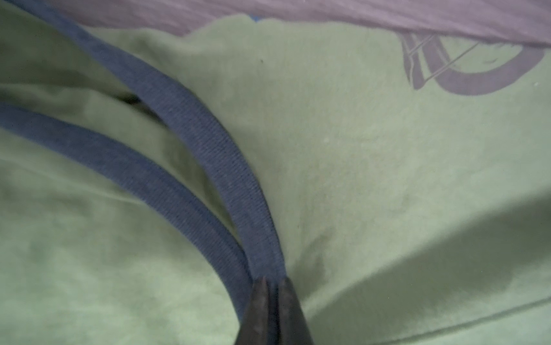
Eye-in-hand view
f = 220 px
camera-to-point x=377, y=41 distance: 4.5 inches
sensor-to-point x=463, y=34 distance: 4.7 inches
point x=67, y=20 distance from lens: 3.6 inches
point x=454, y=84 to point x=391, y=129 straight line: 1.8 inches
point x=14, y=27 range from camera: 3.6 inches
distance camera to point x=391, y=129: 4.5 inches
